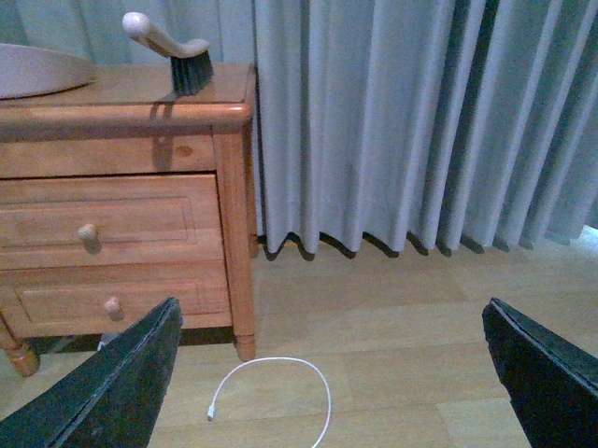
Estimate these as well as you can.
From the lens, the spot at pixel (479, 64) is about 30.2 inches away.
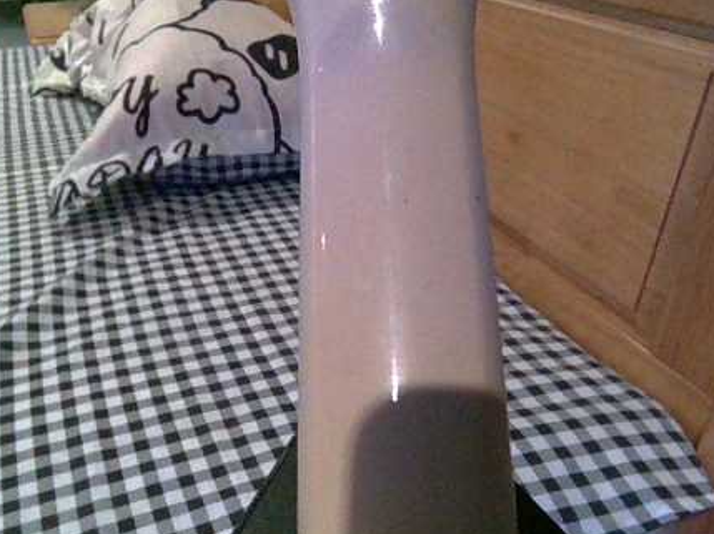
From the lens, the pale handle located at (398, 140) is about 3.3 inches away.
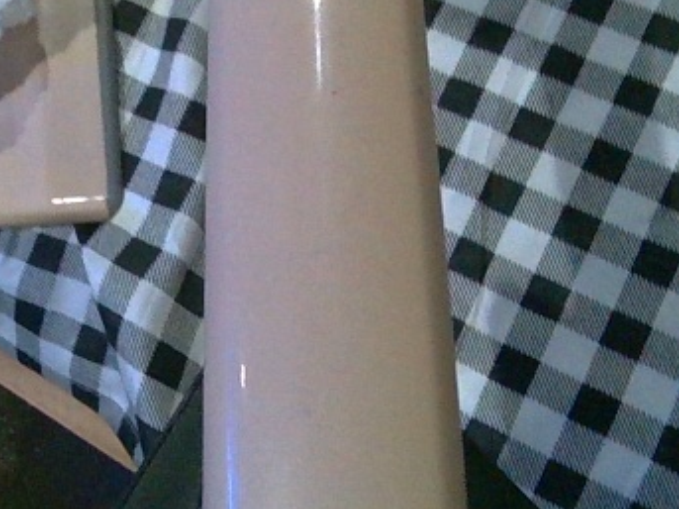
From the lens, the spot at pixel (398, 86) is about 3.2 inches away.
